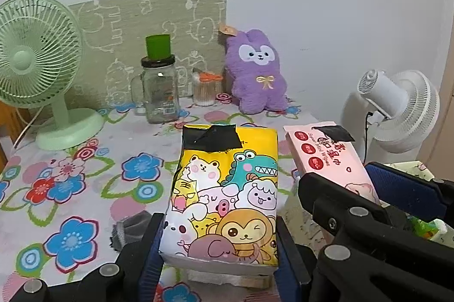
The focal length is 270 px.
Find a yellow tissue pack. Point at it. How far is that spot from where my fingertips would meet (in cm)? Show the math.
Where the fingertips would meet: at (215, 221), depth ~ 13.1 cm
Yellow tissue pack: at (227, 194), depth ~ 11.5 cm
Forward = object depth - fingertip depth = 11.5 - 13.1 = -1.6 cm
Right of the fingertips ~ 0.5 cm
Down from the fingertips ~ -1.6 cm
Straight-line distance = sqrt(forward**2 + right**2 + down**2) = sqrt((-1.6)**2 + 0.5**2 + (-1.6)**2) = 2.3 cm
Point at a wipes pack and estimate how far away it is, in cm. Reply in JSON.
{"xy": [331, 161], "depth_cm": 13.8}
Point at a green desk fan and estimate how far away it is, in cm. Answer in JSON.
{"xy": [35, 66], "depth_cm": 35.9}
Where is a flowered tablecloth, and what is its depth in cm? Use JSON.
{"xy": [75, 191], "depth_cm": 39.2}
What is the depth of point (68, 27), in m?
0.363
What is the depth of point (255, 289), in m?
0.259
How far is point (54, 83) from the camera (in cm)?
40.0
